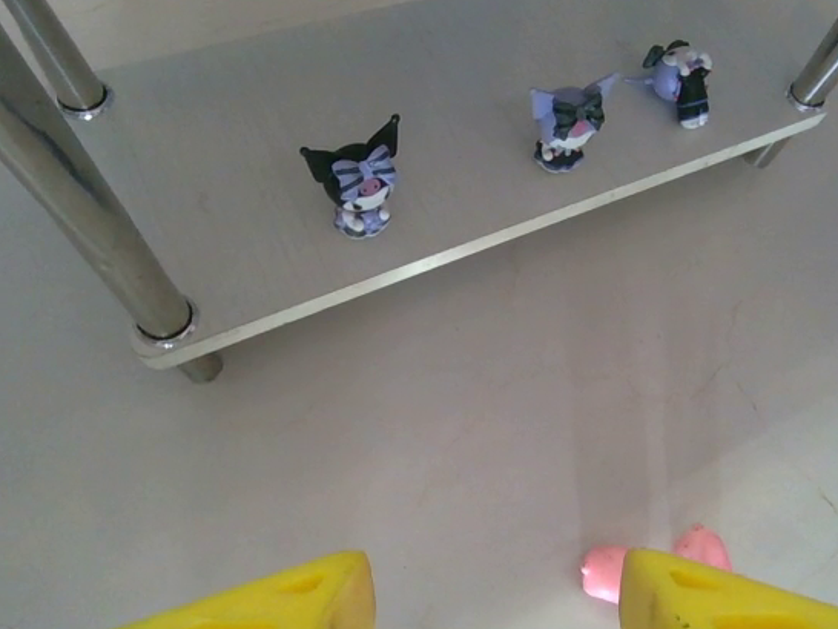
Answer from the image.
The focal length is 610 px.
[request] The silver shelf leg at pixel (x=37, y=146) — how much sideways and how much up or down to line up?
Options: 0.14 meters right; 0.05 meters down | 0.14 meters left; 0.05 meters up | 0.14 meters right; 0.05 meters up | 0.14 meters left; 0.05 meters down
[reply] 0.14 meters left; 0.05 meters up
[request] Robot self-check: advance 0.09 meters in gripper direction; still short of the silver shelf leg at pixel (x=37, y=146)?
Options: Yes | No
[reply] Yes
[request] Is the gripper to the left of the pink pig toy at pixel (x=699, y=545) in the image?
Options: Yes | No
[reply] Yes
[request] How far must the end effector move forward until its tips are level with the pink pig toy at pixel (x=699, y=545)?
Options: 0.20 meters | 0.08 meters | 0.13 meters | 0.06 meters
[reply] 0.20 meters
